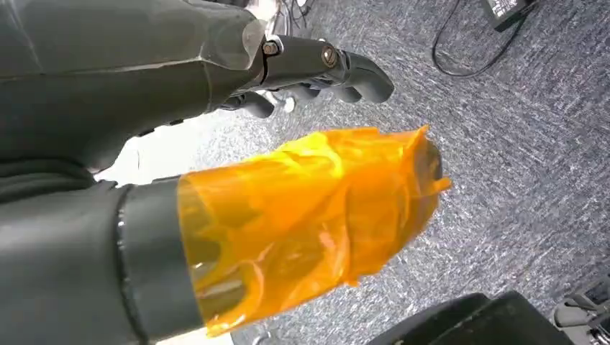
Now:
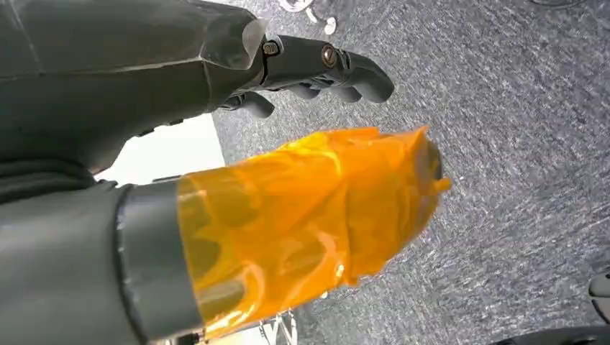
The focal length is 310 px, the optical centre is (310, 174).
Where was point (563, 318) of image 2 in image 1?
out of view
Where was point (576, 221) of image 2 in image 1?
[527, 254]
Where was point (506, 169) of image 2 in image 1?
[459, 214]
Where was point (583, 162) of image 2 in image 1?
[519, 199]
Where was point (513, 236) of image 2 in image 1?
[479, 277]
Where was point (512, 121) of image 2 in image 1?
[455, 171]
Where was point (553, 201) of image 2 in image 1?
[504, 238]
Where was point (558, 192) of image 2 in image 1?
[506, 229]
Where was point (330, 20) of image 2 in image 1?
[289, 100]
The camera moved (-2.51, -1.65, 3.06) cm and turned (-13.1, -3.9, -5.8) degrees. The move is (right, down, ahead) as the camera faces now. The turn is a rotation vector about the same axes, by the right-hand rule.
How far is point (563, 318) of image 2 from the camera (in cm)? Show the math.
Same point in image 1: out of view, so can't triangulate
Depth ≈ 47.7 cm
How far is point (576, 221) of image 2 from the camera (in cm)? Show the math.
Same point in image 1: (527, 254)
Lens distortion: small
Corrected for the turn = (527, 254) rotated by (13.1, 3.9, 5.8) degrees = (544, 206)
Parallax in x = 544 - 576 = -32 px
Pixels from centre = 544 - 310 = 234 px
Depth = (focal length * move right - pixels from centre * move ahead) / parallax = (310 * (-2.51) - 234 * 3.06) / (-32) = (-778.1 - 716.04) / (-32) = -1494.14 / (-32) = 46.7 cm
